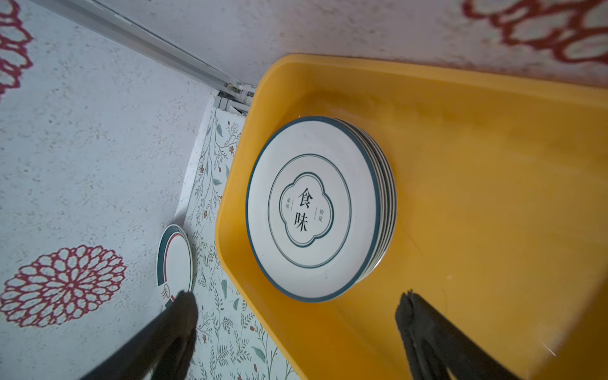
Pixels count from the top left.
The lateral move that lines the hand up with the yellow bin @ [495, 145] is 15.3 cm right.
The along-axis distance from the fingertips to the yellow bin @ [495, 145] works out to 9.8 cm.
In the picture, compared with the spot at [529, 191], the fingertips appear lower.
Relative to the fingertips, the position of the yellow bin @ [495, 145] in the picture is higher.
